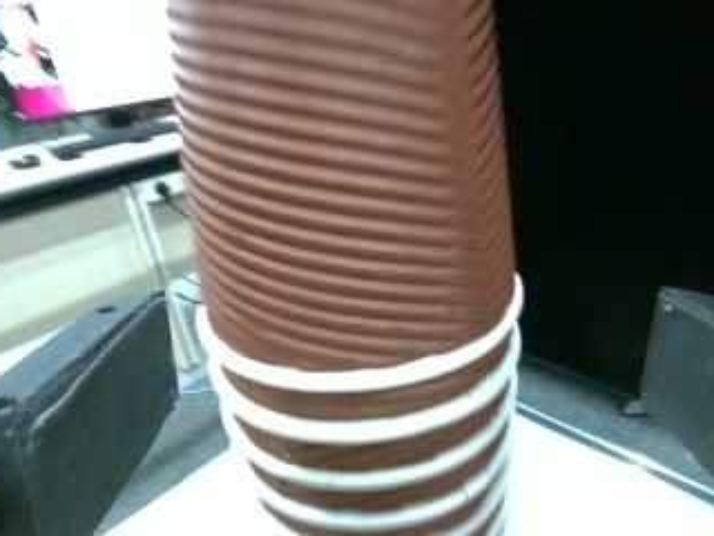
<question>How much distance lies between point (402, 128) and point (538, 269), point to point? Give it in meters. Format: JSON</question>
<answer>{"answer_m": 1.065}</answer>
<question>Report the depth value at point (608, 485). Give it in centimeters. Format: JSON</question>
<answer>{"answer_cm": 36.1}</answer>
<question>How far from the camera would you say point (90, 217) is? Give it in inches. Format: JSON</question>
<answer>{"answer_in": 51.7}</answer>
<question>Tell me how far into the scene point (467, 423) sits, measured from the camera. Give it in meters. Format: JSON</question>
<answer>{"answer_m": 0.112}</answer>
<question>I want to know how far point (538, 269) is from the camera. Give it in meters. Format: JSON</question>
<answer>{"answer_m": 1.072}</answer>
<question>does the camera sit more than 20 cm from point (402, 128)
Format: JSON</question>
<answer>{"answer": false}</answer>
